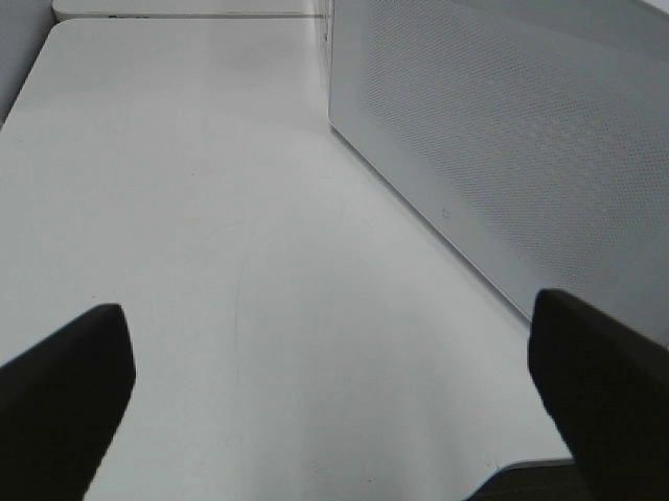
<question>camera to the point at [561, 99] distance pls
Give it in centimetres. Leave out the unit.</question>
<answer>28.8</answer>
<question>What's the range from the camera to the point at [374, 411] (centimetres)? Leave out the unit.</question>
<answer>35.9</answer>
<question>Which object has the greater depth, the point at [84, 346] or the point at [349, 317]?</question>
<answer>point at [349, 317]</answer>
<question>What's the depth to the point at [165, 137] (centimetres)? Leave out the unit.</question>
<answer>53.3</answer>
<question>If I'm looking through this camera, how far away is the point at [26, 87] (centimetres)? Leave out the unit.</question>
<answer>57.9</answer>
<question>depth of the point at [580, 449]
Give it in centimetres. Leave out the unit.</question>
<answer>10.4</answer>
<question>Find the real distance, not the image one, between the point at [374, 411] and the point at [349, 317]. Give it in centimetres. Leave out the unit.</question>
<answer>7.5</answer>
